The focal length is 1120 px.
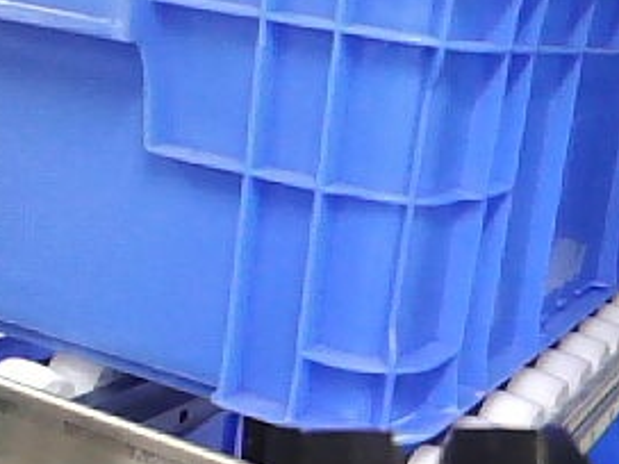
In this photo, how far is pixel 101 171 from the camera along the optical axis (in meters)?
0.416

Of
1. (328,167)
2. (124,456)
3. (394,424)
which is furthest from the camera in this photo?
(394,424)

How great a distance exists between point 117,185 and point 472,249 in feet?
0.424

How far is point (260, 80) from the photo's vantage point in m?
0.370

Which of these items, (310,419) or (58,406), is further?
(310,419)

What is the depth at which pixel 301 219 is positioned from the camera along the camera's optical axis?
14.91 inches

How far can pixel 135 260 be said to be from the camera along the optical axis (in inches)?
16.42

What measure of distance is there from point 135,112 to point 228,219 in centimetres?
5.1

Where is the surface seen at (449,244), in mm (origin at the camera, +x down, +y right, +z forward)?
(4, 49, 393)

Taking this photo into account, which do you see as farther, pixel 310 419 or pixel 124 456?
pixel 310 419

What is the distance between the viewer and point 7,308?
451 millimetres

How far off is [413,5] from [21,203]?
0.176 meters

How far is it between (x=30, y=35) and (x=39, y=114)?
0.095 feet

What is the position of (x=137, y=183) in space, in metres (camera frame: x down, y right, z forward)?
(-0.018, -0.061, 0.409)

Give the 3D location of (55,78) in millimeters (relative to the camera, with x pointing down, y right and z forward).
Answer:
(-56, -91, 417)

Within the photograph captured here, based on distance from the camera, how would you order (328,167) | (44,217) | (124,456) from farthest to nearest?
(44,217)
(328,167)
(124,456)

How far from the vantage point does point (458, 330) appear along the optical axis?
400 millimetres

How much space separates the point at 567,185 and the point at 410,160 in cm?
17.7

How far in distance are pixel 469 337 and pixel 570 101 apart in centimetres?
11.4

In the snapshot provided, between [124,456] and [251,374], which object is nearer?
[124,456]

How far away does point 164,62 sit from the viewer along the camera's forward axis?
1.286 ft

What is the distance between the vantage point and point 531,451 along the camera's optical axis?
10.6cm

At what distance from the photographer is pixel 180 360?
416 mm
